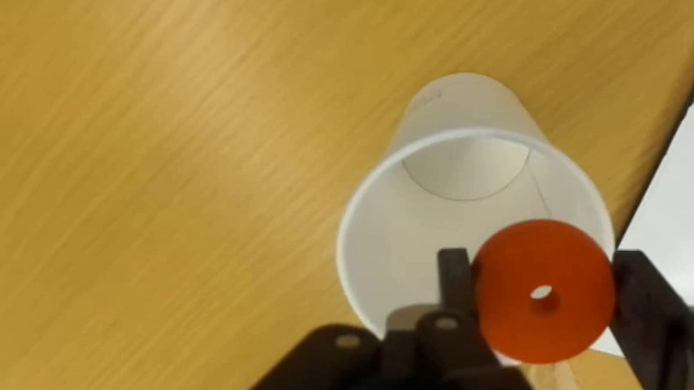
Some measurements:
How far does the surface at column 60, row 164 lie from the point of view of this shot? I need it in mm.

336 millimeters

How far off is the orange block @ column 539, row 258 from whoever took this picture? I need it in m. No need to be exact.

0.16 meters

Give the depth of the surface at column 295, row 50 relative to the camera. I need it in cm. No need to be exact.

29 centimeters

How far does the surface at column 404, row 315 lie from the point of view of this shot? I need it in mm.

141 millimeters

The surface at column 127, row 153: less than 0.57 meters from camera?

yes

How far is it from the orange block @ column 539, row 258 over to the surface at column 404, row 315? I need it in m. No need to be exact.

0.04 meters

